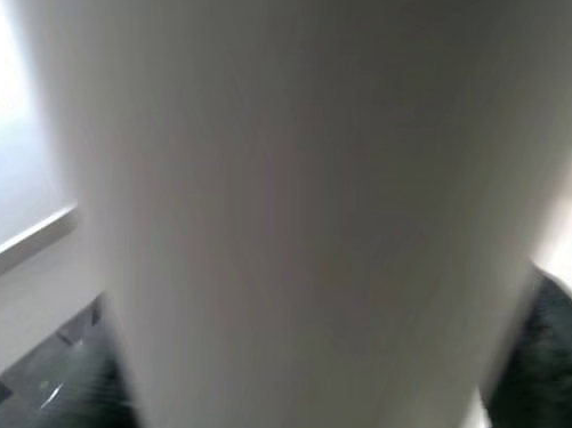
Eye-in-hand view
The range from the camera to the spot at pixel 215,409 is 0.061 m.
In this image, the depth of the spot at pixel 432,143 is roughly 0.040 m.
Comparing the spot at pixel 488,80 and the spot at pixel 444,345, the smaller distance from the camera belongs to the spot at pixel 488,80.
From the look of it, the spot at pixel 458,53 is 0.035 m from the camera.
Along the camera's viewing axis, the spot at pixel 122,79 is 0.043 m out.
